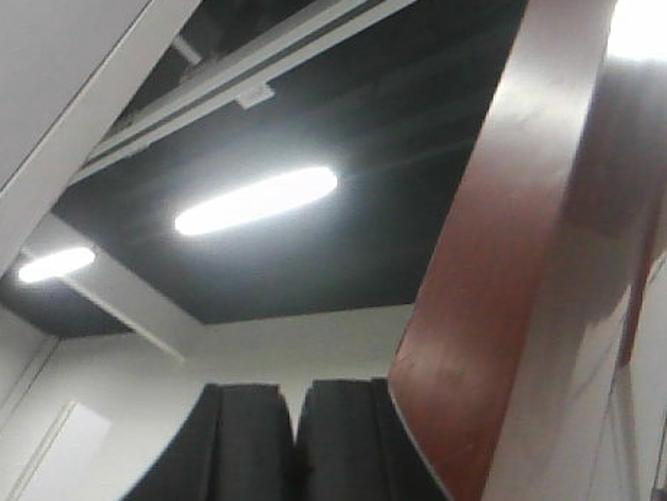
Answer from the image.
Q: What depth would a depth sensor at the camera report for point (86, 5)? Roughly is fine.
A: Around 53 centimetres.
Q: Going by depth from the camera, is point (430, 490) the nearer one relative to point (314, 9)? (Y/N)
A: Y.
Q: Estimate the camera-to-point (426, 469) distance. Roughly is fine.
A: Around 9 centimetres.
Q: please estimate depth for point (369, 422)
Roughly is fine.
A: Around 10 centimetres.
